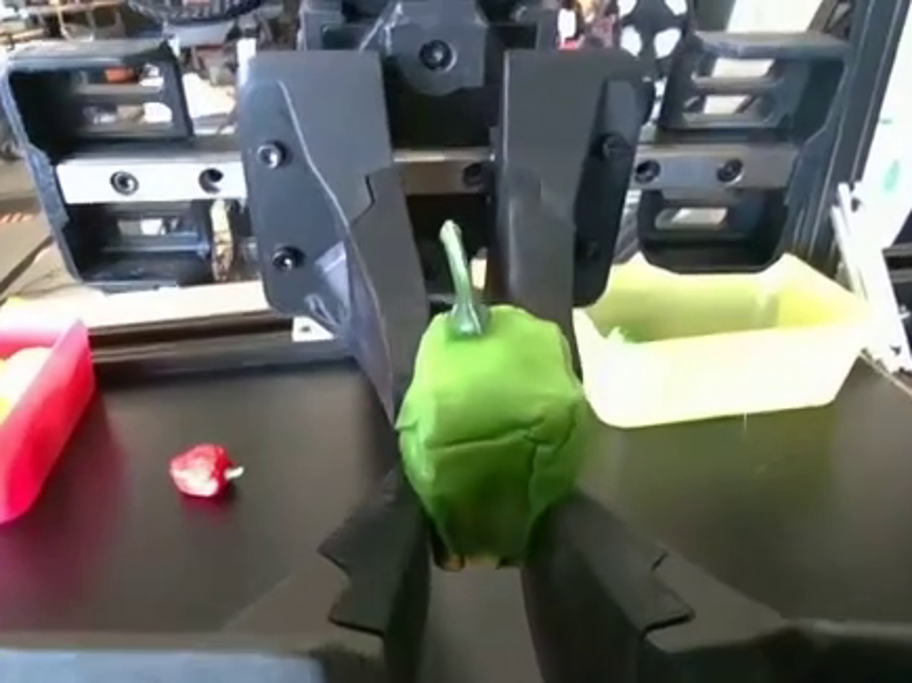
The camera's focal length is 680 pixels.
Suppose someone exchanges the positions of the green pepper @ (491,417) and the red pepper @ (204,470); where would the green pepper @ (491,417) sit relative to the red pepper @ (204,470) in the photo, left or right?
=> left
Seen by the camera, which item is not farther right, the red pepper @ (204,470) or the green pepper @ (491,417)?
=> the red pepper
If two balls were rolled at equal speed straight from the camera, one to the red pepper @ (204,470) and one to the green pepper @ (491,417), which object would be hit later, the green pepper @ (491,417) or the red pepper @ (204,470)?
=> the red pepper
